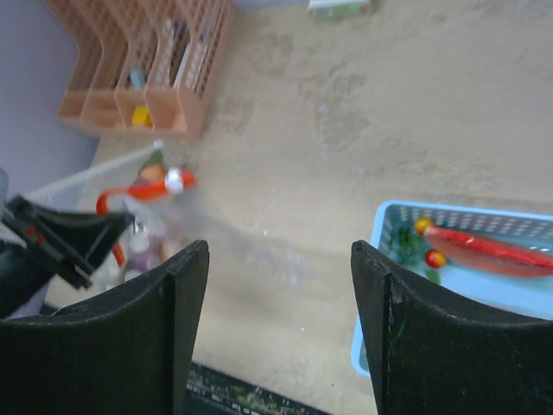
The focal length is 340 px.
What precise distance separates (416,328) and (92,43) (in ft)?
3.09

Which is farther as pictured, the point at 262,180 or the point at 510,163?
the point at 262,180

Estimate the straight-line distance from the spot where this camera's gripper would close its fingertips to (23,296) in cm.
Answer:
29.7

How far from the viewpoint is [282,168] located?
1.930 feet

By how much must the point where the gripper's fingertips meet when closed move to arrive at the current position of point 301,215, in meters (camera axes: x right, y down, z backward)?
(0.032, -0.010, -0.403)

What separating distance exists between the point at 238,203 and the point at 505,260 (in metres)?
0.40

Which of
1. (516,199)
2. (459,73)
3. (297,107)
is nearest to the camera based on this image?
(516,199)

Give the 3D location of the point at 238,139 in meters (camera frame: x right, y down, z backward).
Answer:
(-0.083, -0.136, -0.640)

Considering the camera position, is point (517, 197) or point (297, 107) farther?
point (297, 107)

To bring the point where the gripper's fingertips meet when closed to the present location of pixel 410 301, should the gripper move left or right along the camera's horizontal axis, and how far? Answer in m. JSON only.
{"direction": "right", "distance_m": 0.033}

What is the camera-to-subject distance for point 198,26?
25.64 inches

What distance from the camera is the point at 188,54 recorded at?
628 millimetres

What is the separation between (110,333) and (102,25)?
85.8cm

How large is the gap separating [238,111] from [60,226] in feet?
1.34

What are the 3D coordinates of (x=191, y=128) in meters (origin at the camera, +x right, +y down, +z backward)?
(-0.175, -0.160, -0.650)

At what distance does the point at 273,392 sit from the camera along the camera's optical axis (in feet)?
1.63

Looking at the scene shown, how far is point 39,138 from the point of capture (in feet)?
2.33

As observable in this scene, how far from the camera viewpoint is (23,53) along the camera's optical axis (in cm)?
67.0

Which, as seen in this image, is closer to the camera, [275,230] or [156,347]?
[156,347]

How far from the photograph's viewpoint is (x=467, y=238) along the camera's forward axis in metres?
0.40

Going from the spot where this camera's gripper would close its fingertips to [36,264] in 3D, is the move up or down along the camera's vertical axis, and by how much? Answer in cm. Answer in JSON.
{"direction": "down", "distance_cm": 3.3}

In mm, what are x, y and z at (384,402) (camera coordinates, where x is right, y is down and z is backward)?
(31, 58, -103)

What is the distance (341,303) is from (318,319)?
4.3cm

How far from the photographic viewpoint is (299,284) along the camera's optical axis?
1.719 ft

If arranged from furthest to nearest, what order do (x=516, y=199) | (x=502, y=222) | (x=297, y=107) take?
(x=297, y=107) → (x=516, y=199) → (x=502, y=222)

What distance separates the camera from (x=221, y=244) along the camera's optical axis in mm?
594

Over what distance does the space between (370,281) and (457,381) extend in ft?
0.18
